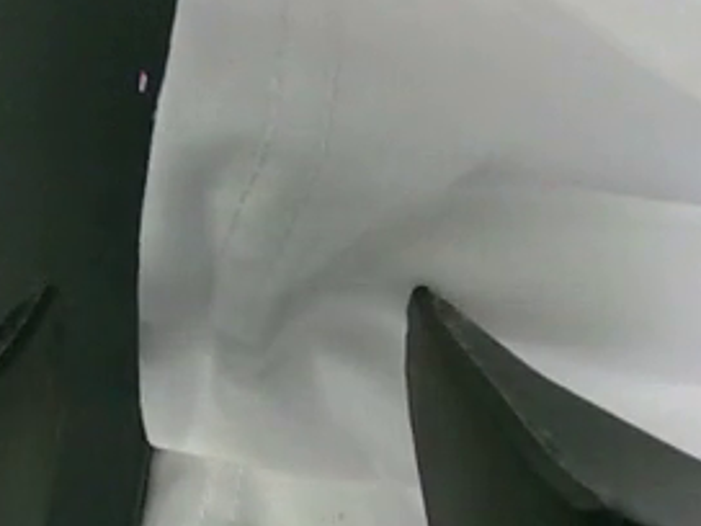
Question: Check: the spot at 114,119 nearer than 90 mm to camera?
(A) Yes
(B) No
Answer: B

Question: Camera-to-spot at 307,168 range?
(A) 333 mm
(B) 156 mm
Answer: B

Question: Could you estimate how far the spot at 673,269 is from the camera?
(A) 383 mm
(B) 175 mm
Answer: B

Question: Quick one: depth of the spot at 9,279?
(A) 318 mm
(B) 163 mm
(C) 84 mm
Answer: B

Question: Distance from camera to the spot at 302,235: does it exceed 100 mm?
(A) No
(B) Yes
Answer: B

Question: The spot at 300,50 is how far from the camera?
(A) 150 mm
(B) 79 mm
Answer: A

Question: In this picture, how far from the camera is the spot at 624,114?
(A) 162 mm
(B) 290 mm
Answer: A

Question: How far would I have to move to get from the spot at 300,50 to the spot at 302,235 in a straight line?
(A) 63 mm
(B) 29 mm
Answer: B

